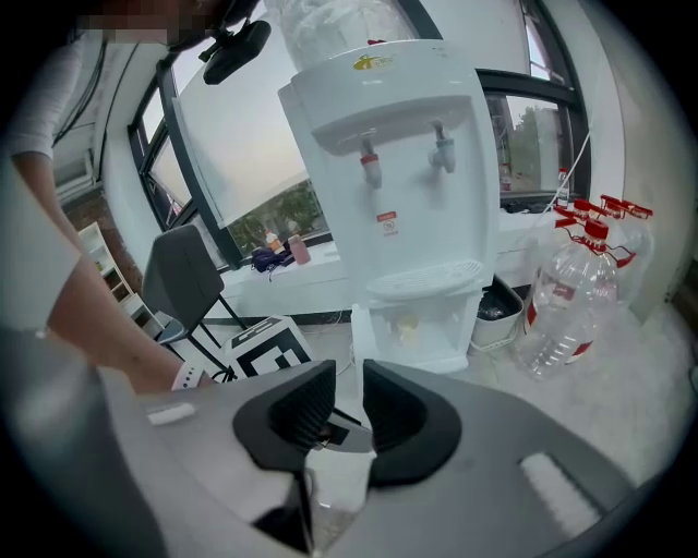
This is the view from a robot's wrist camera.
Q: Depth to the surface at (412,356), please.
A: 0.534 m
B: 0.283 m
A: A
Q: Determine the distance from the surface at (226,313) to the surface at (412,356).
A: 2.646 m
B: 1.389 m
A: B
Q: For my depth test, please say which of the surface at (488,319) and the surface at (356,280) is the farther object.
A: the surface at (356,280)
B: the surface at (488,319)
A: B
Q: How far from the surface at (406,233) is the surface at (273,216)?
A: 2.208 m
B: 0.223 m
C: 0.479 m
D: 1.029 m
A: D
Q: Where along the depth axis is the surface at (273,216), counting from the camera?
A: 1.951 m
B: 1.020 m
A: B
